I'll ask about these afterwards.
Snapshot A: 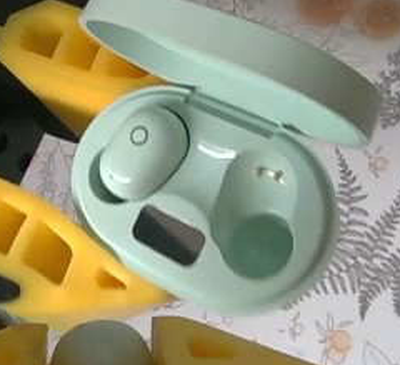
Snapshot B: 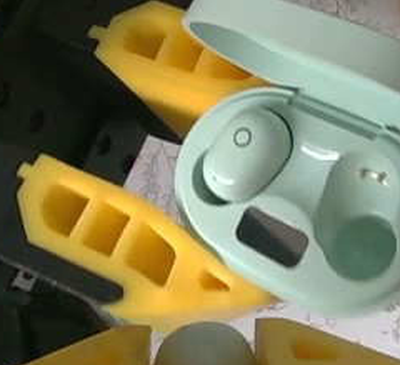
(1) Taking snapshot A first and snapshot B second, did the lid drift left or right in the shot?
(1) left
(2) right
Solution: 2
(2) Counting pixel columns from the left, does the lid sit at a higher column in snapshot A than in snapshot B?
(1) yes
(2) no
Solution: 2
